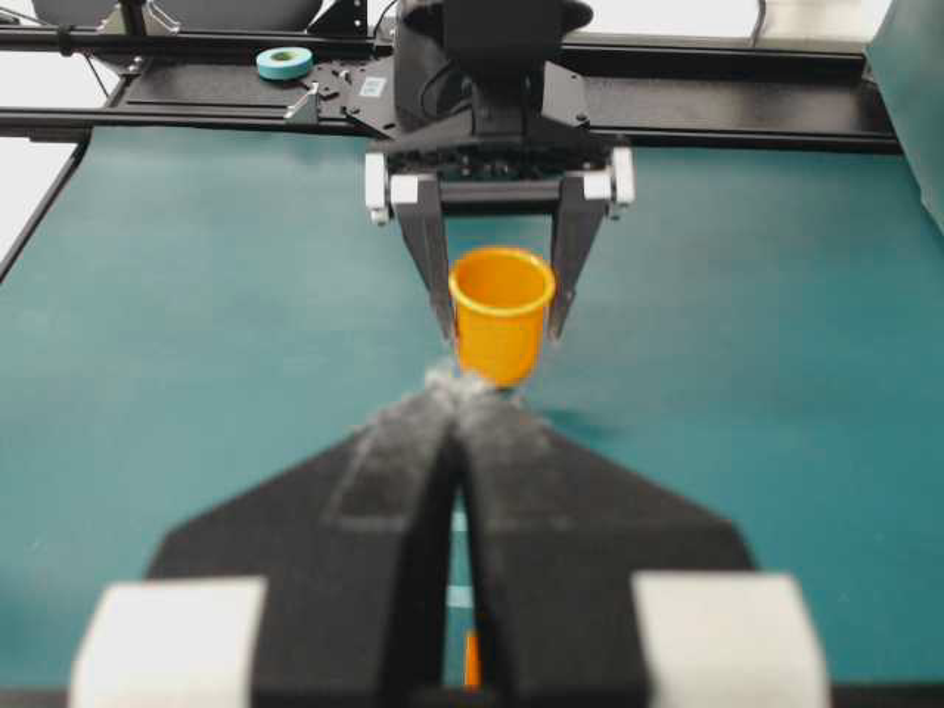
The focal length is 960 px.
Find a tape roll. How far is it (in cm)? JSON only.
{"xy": [283, 62], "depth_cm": 90.2}
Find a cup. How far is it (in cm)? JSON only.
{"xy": [502, 313], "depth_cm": 47.1}
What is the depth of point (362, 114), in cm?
81.1
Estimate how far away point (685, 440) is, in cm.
52.8
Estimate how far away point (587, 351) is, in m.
0.592
